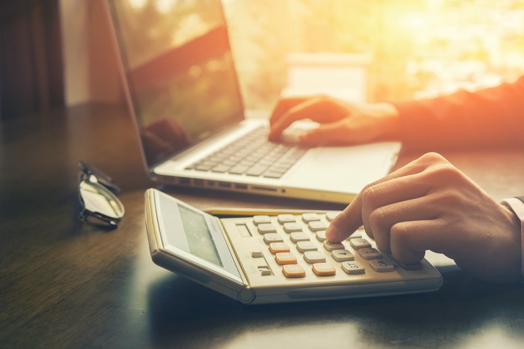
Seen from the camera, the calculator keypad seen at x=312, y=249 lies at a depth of 475 millimeters.
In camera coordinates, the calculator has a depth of 464 millimeters.
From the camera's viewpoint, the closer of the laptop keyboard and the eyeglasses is the eyeglasses.
